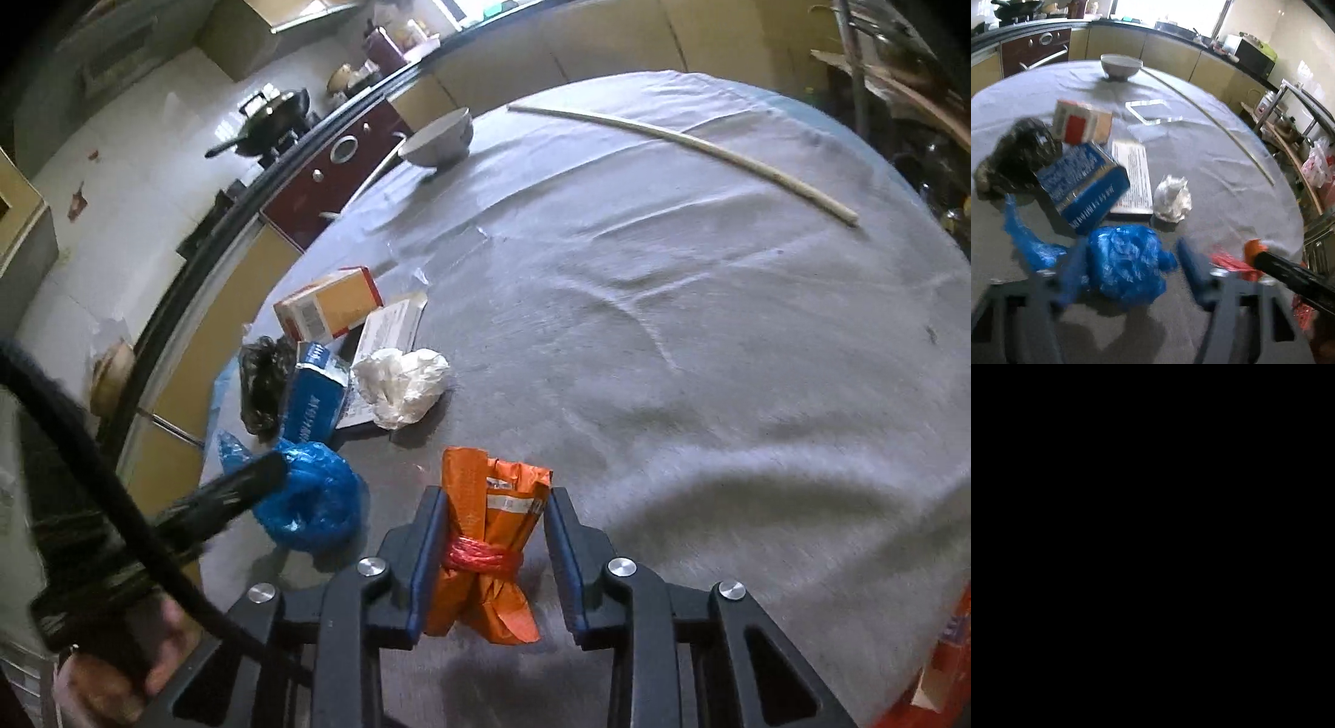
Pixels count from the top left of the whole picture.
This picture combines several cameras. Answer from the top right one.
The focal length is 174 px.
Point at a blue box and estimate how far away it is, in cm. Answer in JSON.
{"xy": [1085, 186], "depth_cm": 14.2}
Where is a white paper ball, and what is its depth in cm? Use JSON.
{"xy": [1172, 198], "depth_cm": 16.8}
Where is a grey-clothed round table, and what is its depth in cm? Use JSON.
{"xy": [1230, 175], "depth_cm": 26.8}
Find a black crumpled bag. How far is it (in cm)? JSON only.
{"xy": [1021, 158], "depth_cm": 14.9}
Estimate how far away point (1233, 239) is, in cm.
19.8
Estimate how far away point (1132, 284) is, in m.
0.090
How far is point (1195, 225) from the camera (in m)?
0.198
